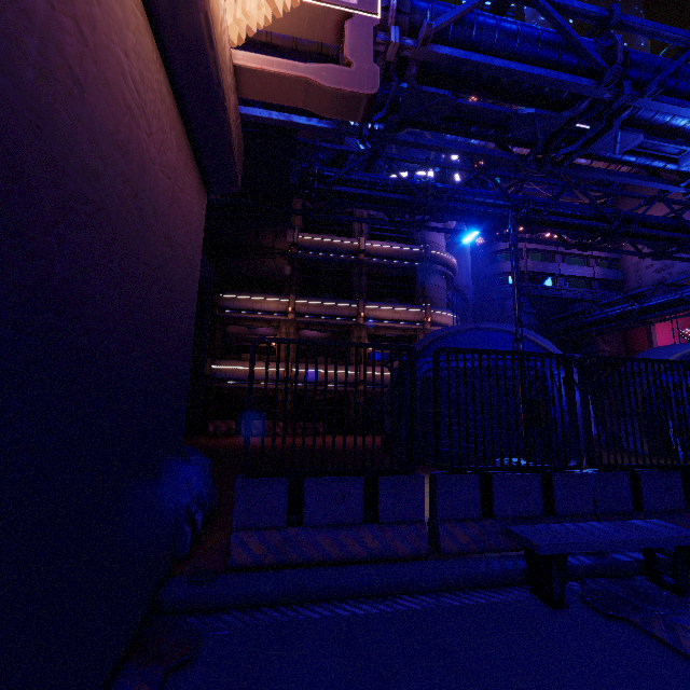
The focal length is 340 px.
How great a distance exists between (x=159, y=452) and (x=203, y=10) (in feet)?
12.3

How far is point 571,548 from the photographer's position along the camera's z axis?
364 centimetres

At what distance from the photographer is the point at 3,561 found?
1.44 m

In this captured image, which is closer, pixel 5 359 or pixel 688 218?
pixel 5 359

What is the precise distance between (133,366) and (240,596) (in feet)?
8.69

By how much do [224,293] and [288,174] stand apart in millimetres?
12197

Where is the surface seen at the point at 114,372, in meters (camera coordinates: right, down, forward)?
(-1.55, 0.19, 2.32)

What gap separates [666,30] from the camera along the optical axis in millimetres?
7738

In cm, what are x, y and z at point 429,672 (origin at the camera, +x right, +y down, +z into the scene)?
(66, 255, 269)

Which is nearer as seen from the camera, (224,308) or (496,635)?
(496,635)

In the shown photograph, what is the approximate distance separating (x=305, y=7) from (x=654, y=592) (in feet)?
27.4

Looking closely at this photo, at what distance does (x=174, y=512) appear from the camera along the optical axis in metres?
3.91

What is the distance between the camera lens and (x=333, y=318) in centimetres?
2422

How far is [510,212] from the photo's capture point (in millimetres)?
6816

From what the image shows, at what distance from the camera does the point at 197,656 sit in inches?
111

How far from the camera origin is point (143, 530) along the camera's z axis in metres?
3.01

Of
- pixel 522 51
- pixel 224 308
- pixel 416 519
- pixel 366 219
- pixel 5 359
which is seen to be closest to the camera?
pixel 5 359

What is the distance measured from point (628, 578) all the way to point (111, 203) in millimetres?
6594

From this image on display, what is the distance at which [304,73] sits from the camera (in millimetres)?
4328

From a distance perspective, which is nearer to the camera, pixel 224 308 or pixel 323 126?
pixel 323 126

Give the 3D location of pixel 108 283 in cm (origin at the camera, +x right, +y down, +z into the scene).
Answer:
(-149, -39, 217)

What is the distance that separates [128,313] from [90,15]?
5.47ft

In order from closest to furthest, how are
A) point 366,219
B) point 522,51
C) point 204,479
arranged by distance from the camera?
point 204,479 < point 522,51 < point 366,219
